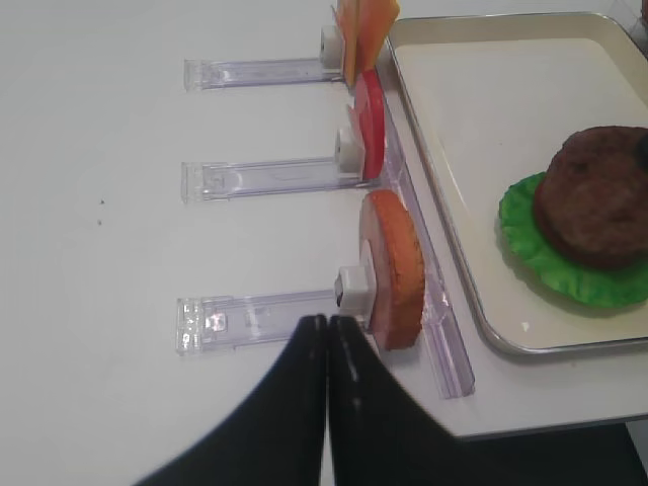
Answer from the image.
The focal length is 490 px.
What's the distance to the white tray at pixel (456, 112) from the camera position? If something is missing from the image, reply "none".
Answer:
17.1 inches
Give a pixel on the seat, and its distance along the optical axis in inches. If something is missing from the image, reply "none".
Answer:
none
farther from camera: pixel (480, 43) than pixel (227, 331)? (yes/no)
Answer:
yes
